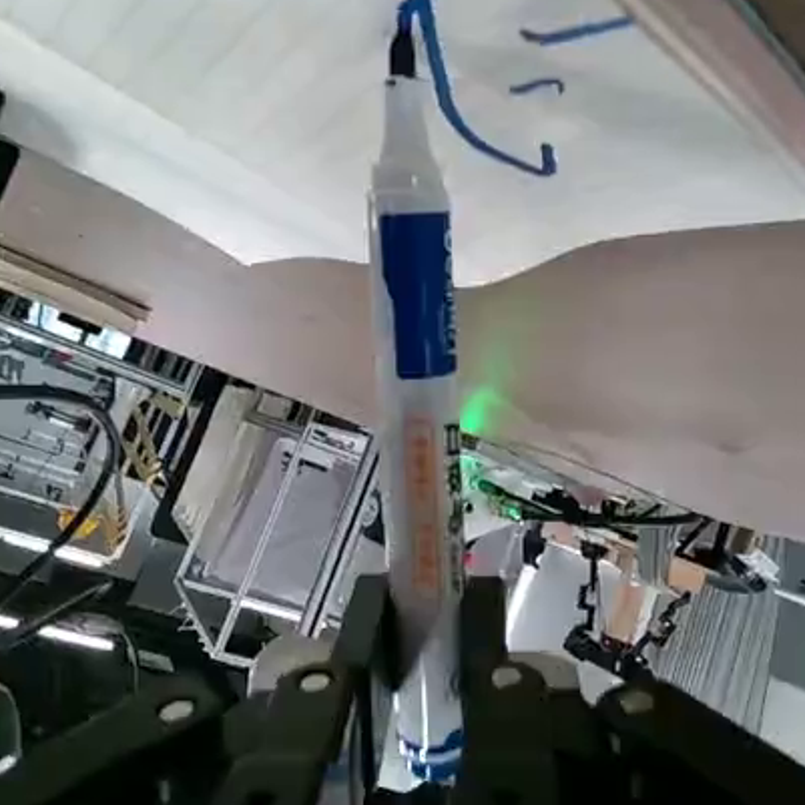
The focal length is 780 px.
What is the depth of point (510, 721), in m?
0.097
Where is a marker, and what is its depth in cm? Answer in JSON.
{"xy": [410, 259], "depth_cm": 12.2}
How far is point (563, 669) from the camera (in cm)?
12.2
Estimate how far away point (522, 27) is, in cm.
11.4
